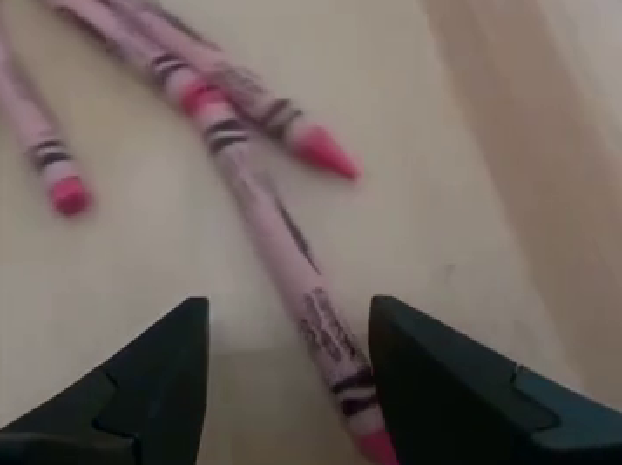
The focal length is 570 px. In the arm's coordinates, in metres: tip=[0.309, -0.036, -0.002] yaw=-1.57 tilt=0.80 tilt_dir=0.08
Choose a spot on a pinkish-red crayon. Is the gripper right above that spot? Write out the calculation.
Pinkish-red crayon: pixel (342, 382)
Going straight down, the gripper lands at: (295, 318)
Offset right in the picture ≈ 0.008 m
Offset up in the picture ≈ -0.012 m
Picture right, in the arm's axes = (cos(yaw), sin(yaw)) = (cos(-1.57), sin(-1.57)) = (0.001, -1.000)
Picture up, in the arm's axes = (-sin(yaw), cos(yaw)) = (1.000, 0.001)
Move = offset right · picture right + offset up · picture up = 0.008 · (0.001, -1.000) + (-0.012) · (1.000, 0.001) = (-0.012, -0.008) m
New position = tip + move = (0.309, -0.036) + (-0.012, -0.008) = (0.297, -0.044) m
Distance to move = √((-0.012)² + (-0.008)²) = 0.014 m
Lined up (within 0.02 m)? 0.014 < 0.02, so yes
